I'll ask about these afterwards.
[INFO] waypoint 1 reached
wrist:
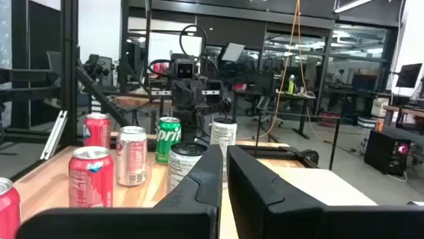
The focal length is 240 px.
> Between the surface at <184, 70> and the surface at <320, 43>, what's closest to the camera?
surface at <184, 70>
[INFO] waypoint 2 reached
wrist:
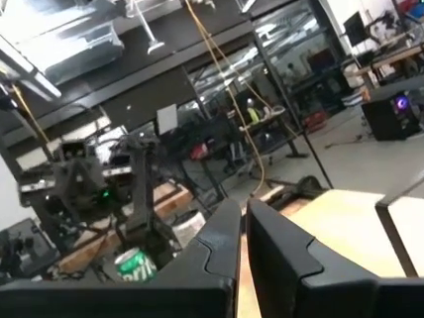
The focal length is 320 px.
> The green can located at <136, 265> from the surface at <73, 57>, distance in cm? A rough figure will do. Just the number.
380
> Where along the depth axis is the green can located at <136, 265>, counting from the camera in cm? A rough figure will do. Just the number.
65
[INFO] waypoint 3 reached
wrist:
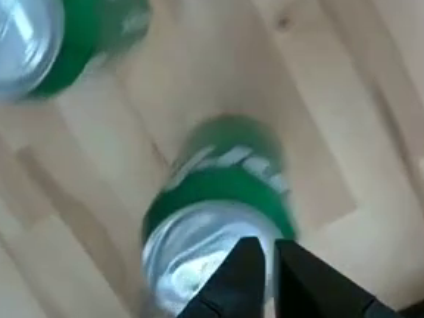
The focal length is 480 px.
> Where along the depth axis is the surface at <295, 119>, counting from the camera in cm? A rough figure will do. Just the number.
29
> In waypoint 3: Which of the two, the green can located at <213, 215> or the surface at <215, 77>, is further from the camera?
surface at <215, 77>
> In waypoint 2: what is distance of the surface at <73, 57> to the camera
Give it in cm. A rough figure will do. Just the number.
384
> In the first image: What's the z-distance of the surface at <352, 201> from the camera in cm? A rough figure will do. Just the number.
49
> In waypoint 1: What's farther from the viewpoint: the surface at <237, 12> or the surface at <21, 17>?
surface at <237, 12>
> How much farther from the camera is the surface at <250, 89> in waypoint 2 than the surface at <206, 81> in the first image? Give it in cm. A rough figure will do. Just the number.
343
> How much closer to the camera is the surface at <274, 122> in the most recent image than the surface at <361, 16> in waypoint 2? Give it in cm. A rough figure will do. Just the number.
323
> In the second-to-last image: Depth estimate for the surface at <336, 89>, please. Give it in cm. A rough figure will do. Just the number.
406
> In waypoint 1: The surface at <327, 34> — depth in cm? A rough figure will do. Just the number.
430
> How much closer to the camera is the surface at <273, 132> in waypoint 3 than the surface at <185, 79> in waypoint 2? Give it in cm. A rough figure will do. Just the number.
374
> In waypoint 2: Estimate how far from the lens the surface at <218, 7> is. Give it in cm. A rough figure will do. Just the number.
399
